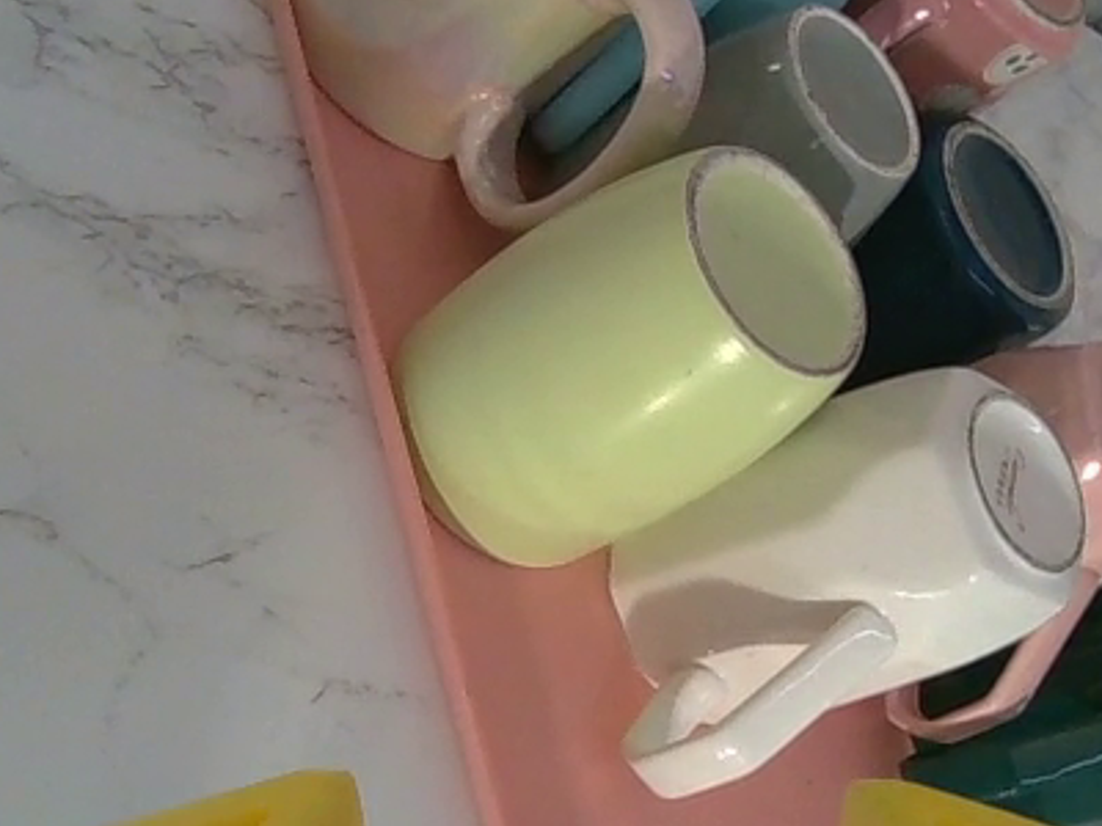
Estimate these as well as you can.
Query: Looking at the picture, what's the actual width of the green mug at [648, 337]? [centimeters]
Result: Approximately 7.2 cm
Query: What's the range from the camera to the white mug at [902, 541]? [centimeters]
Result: Approximately 23.9 cm
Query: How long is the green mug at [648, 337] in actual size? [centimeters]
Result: Approximately 11.9 cm
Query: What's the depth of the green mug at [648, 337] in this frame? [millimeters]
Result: Approximately 227 mm
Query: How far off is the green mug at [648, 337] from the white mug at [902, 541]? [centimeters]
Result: Approximately 7.2 cm
